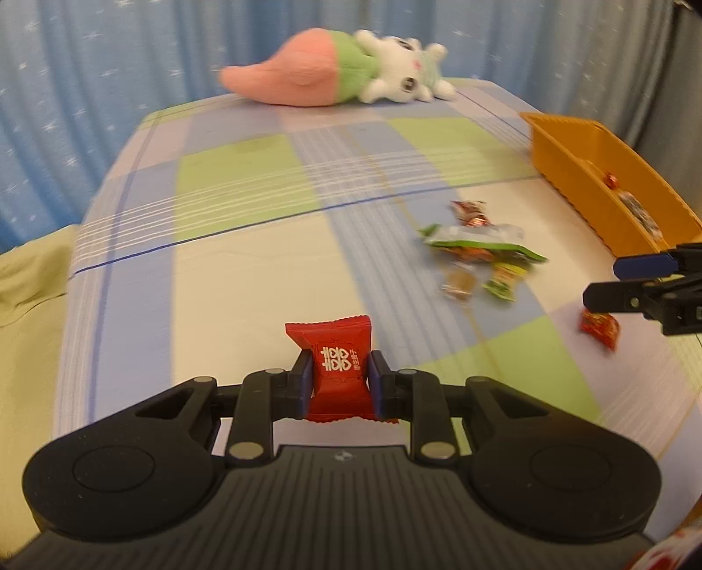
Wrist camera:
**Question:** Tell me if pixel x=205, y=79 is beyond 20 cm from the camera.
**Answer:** yep

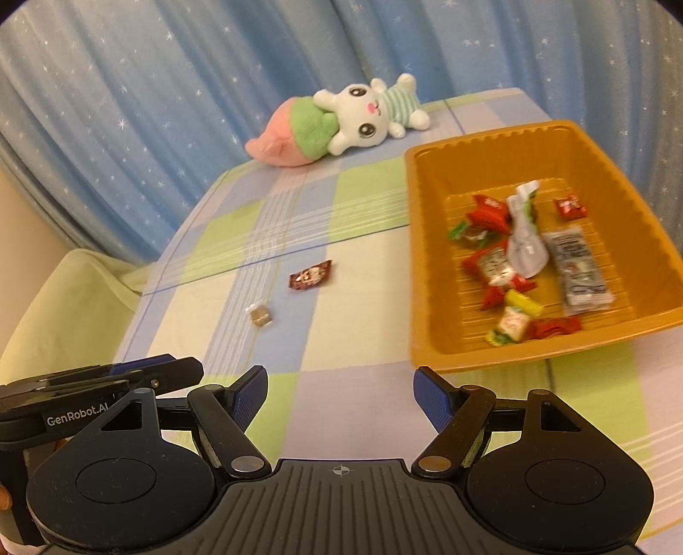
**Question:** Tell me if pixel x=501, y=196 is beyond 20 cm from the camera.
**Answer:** yep

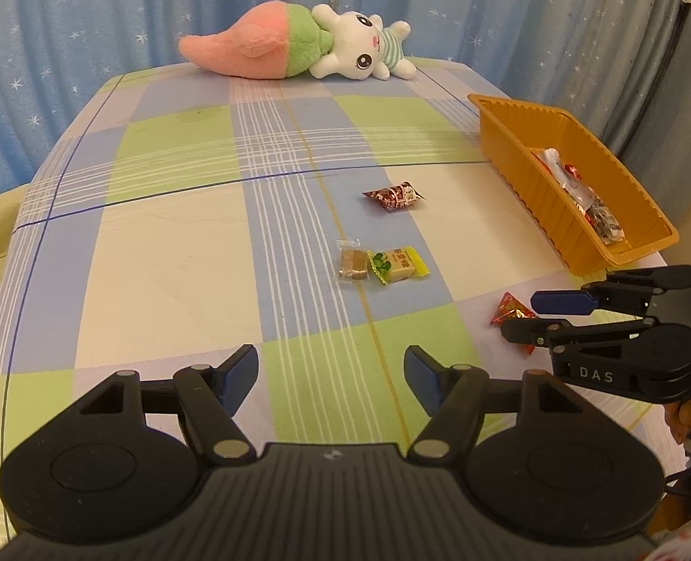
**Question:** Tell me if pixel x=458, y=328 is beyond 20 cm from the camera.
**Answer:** yep

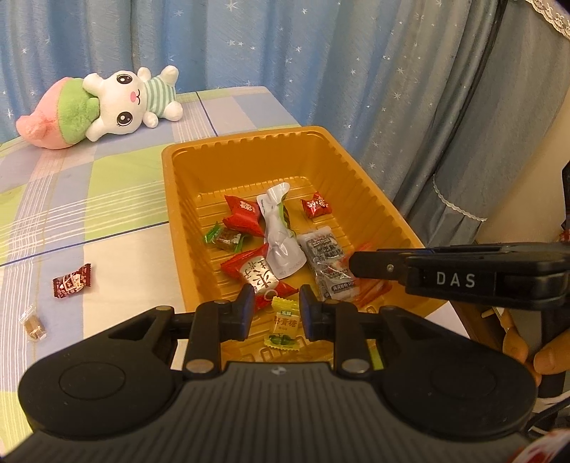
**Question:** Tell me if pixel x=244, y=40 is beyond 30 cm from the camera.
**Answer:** yep

